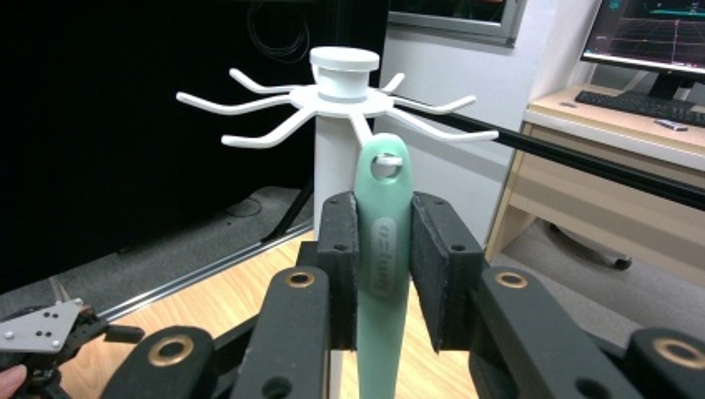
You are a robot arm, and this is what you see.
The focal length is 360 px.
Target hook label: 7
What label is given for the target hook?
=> The target hook's label is 7.
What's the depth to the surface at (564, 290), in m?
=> 1.51
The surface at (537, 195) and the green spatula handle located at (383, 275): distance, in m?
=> 1.44
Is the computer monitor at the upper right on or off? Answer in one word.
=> On
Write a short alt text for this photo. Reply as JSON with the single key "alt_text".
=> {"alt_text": "A black robotic gripper holds a mint green utensil handle at a white rack with curved hooks."}
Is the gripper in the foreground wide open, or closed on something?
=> The gripper is closed on something.
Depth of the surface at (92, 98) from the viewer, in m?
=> 1.12
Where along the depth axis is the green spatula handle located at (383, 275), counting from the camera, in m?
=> 0.11
